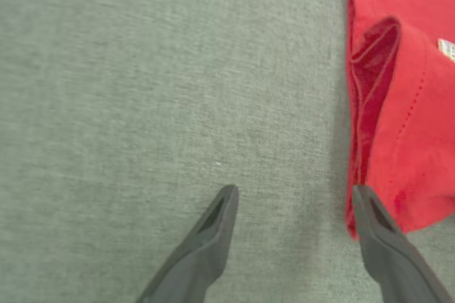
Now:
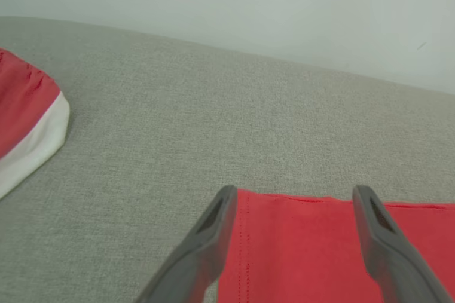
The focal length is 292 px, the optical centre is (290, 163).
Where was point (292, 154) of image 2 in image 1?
out of view
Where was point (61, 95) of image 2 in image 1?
out of view
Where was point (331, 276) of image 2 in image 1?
out of view
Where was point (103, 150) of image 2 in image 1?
out of view
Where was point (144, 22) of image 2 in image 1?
out of view
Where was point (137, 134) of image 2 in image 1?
out of view
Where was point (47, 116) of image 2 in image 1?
out of view
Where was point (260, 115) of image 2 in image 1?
out of view
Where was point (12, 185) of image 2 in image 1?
out of view
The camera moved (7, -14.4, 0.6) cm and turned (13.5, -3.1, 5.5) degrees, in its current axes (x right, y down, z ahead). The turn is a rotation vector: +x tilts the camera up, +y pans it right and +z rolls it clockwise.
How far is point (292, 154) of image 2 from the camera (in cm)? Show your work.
Match in image 1: out of view, so can't triangulate
Depth ≈ 24.8 cm
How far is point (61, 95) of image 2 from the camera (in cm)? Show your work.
Match in image 1: out of view, so can't triangulate
Depth ≈ 20.6 cm
